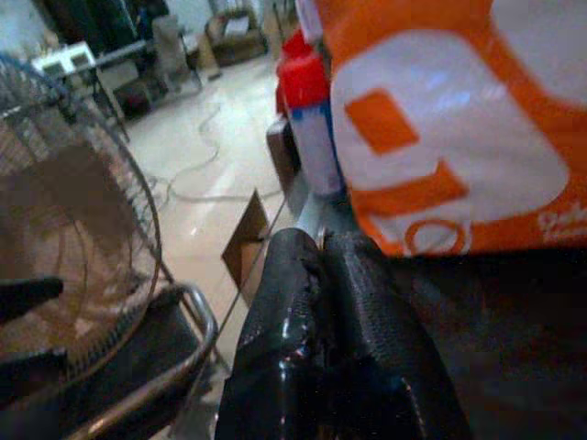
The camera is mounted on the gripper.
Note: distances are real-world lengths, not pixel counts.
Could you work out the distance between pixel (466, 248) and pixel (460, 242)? 9 mm
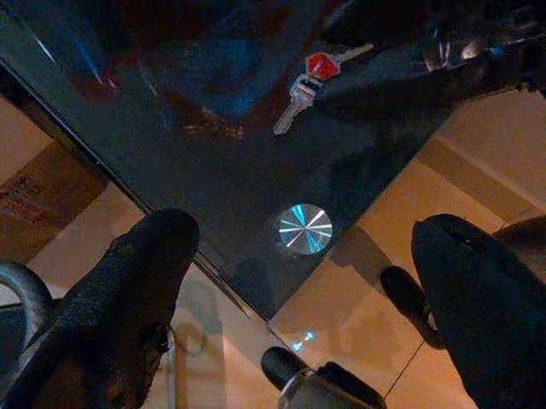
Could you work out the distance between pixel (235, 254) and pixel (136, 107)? 120 mm
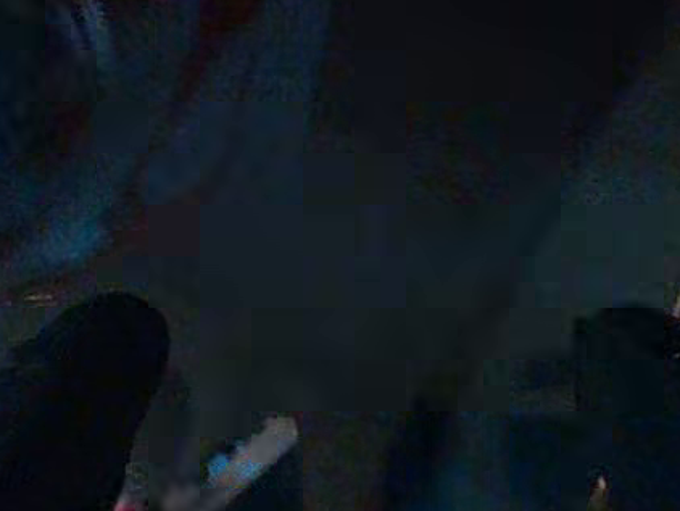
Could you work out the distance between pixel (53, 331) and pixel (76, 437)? 13 mm
